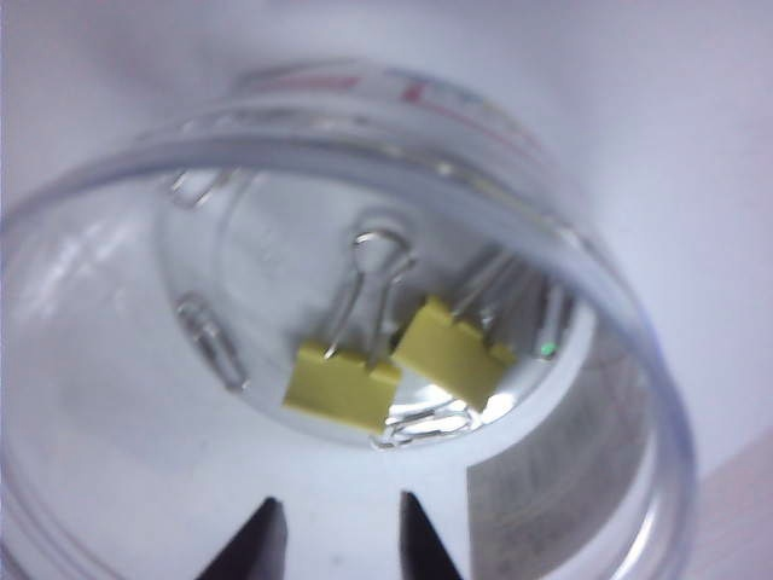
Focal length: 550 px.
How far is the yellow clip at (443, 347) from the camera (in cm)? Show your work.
True span: about 2.4 cm
Endpoints: (409, 324), (497, 384)
Span in the image = sqrt((497 - 409)^2 + (384 - 324)^2) = 107 px
Depth = focal length * true span / span in the image = 550 * 2.4 / 107 = 12.3 cm
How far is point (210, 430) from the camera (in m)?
0.155
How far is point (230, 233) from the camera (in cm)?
12.5
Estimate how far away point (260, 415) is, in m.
0.151
